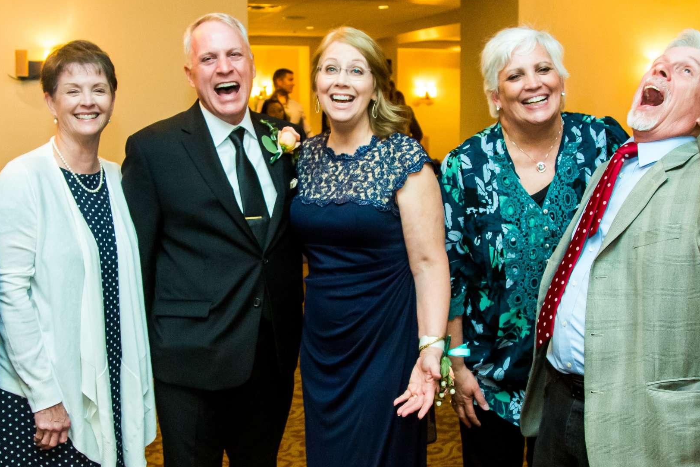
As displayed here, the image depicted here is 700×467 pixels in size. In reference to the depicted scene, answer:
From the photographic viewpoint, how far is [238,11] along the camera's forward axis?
20.1ft

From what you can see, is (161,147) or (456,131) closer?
(161,147)

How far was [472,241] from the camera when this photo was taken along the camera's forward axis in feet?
7.10

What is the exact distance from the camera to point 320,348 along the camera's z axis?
215cm

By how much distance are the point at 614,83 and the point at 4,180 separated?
7.28 m

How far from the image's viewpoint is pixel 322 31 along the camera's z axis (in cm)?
1523

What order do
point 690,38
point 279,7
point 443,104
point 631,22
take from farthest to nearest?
1. point 443,104
2. point 279,7
3. point 631,22
4. point 690,38

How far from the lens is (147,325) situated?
6.88 ft

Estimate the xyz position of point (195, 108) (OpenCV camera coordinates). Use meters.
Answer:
(-0.49, -0.40, 2.17)

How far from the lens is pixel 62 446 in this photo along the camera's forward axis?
74.1 inches

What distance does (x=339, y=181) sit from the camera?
2.09 metres

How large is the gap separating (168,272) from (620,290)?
123 cm

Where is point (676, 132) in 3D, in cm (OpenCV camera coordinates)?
(76, -24, 168)

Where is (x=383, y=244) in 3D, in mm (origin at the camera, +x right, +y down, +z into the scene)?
(96, 32, 2064)

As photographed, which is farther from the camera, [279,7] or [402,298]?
[279,7]

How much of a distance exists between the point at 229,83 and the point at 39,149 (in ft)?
1.96

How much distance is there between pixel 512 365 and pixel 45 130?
4913 mm

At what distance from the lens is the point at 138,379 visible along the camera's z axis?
201 cm

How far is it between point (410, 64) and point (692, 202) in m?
18.5

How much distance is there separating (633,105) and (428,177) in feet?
1.86

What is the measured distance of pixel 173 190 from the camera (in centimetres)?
205

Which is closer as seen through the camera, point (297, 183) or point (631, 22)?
point (297, 183)

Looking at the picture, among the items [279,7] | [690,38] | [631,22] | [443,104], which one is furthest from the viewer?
[443,104]
